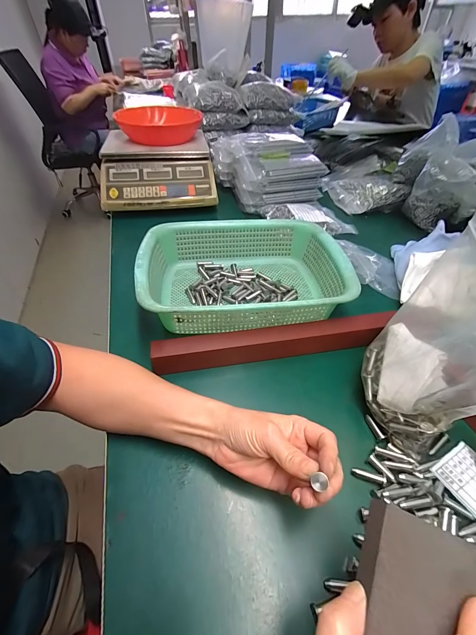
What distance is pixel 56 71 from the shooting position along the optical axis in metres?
1.465

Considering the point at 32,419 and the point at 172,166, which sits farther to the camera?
the point at 172,166

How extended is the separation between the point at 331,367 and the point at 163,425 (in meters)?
0.220

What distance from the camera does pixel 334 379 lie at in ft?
1.187

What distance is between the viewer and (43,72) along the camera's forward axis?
148.2 cm

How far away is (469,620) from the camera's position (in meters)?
0.138

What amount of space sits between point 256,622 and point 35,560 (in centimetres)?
24.1

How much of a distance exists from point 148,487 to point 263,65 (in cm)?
181.0

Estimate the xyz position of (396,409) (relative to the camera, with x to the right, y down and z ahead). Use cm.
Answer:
(15.9, 9.2, 28.4)

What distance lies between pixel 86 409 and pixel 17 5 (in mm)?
2163

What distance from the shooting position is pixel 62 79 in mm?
1493

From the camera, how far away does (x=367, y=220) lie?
699 millimetres

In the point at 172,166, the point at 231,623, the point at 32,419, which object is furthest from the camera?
the point at 172,166

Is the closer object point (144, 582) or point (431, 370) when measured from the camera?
point (144, 582)

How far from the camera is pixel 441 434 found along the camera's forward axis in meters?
0.305

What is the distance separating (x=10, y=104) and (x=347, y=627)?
2.274 m

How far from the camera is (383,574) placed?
6.08 inches

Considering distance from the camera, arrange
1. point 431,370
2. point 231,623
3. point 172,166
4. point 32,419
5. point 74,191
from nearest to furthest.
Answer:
point 231,623, point 431,370, point 32,419, point 172,166, point 74,191

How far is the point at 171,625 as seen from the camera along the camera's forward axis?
0.205 meters

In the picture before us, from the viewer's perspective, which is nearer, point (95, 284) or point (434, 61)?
point (434, 61)

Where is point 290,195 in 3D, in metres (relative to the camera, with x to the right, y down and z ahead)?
(0.124, -0.289, 0.670)

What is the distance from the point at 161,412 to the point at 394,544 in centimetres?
20.4

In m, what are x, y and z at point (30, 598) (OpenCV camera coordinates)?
(-0.207, 0.280, 0.282)
